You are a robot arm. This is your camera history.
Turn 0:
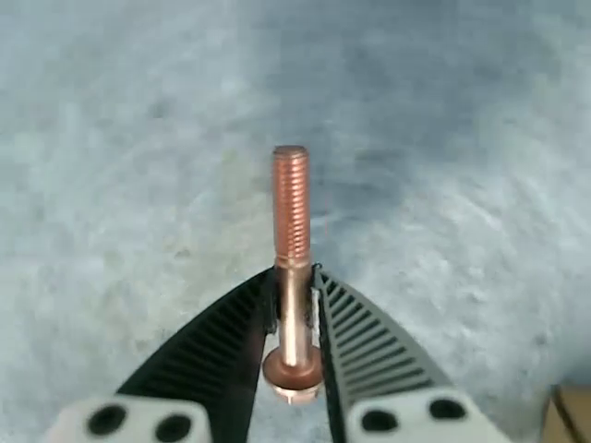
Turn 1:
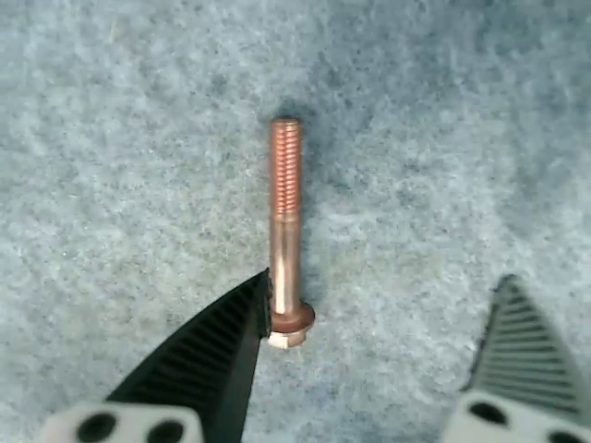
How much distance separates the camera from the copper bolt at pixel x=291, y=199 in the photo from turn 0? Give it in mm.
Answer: approx. 113 mm
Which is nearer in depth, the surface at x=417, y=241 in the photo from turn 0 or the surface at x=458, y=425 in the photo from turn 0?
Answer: the surface at x=458, y=425 in the photo from turn 0
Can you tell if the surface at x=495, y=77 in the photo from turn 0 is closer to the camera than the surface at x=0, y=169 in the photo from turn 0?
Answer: yes
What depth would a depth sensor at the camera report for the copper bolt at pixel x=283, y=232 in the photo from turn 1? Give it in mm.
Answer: approx. 129 mm
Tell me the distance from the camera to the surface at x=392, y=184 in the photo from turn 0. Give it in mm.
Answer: approx. 125 mm
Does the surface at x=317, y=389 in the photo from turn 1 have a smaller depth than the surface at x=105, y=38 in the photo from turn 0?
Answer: no
